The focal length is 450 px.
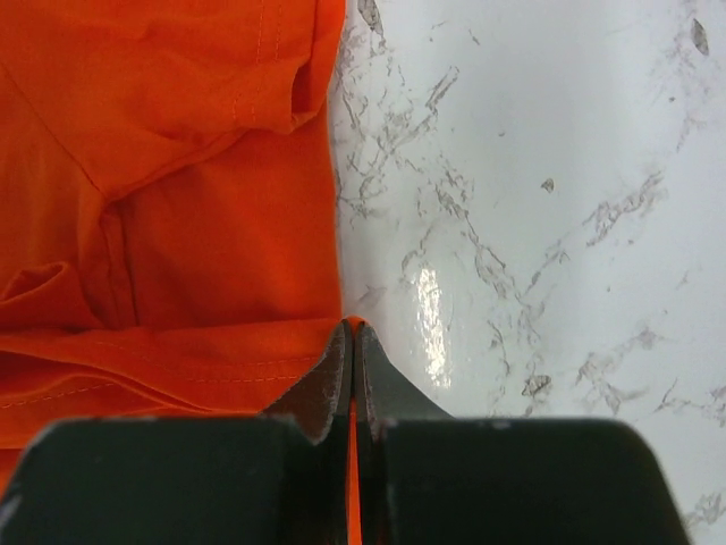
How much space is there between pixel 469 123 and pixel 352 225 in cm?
6.1

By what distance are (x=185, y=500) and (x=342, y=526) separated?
45mm

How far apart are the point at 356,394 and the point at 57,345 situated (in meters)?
0.11

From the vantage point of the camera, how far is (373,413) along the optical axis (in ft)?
0.26

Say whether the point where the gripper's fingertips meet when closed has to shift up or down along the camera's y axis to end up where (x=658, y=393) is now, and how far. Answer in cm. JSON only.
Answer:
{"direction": "down", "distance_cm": 3.0}

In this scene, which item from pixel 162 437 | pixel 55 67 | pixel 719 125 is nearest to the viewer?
pixel 162 437

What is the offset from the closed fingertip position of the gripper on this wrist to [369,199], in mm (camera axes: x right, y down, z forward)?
(5, -50, 26)

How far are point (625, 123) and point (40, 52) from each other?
0.718 ft

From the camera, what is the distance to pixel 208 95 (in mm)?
150

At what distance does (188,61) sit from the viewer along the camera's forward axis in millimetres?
155

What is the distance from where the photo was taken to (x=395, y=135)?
17.2 cm

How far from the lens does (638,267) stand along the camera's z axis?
0.18 m

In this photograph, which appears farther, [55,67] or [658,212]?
[658,212]

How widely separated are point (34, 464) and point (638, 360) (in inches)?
8.20

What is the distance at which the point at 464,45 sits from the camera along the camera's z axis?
0.17 meters

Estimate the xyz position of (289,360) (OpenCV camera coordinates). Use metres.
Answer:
(-0.025, 0.031, 0.158)

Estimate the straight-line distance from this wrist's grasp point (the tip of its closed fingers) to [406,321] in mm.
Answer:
37

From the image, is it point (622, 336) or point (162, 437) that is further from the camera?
point (622, 336)

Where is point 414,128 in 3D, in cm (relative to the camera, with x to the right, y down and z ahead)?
(2.1, -5.6, 17.2)

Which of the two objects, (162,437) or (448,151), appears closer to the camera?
(162,437)

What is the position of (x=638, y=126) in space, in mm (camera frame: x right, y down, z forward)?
(110, -58, 174)

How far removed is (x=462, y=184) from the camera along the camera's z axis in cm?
17.5

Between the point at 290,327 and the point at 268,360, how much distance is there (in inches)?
0.55

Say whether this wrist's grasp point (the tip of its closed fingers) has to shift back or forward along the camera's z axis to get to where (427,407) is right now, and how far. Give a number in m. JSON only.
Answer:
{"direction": "back", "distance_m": 0.067}

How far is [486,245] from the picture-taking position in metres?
0.18

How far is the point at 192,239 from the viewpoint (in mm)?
165

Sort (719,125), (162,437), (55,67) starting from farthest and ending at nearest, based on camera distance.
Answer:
(719,125)
(55,67)
(162,437)
